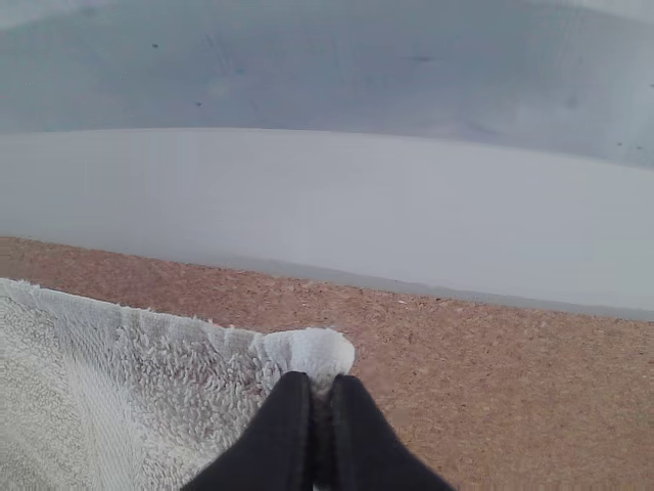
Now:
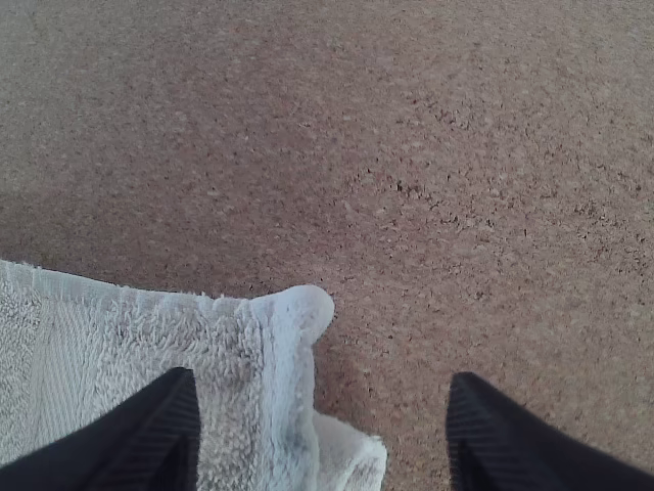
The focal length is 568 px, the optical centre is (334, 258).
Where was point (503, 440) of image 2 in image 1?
on the gripper
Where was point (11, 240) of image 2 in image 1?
out of view
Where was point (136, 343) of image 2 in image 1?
moved
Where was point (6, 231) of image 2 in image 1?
out of view
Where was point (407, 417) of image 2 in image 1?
out of view
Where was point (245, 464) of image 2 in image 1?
out of view
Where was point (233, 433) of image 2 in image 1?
out of view
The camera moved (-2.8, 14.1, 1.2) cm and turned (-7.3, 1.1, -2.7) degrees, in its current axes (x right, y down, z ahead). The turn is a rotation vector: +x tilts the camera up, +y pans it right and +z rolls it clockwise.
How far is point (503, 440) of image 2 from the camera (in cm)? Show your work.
Same point in image 1: it moves with the camera, so can't triangulate
Depth ≈ 6.7 cm
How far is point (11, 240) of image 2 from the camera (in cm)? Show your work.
Same point in image 1: out of view, so can't triangulate
Depth ≈ 16.7 cm
